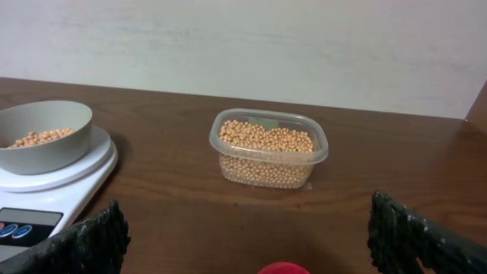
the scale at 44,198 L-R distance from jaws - 22.2 cm to the left
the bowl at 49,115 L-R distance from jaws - 26.8 cm to the left
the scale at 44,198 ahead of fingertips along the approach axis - 14.7 cm
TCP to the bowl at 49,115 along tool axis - 24.8 cm
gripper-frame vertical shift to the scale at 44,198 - 10.7 cm down
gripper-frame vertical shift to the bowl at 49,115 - 4.4 cm down
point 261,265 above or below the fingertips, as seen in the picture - below
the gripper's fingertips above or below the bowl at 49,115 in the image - below
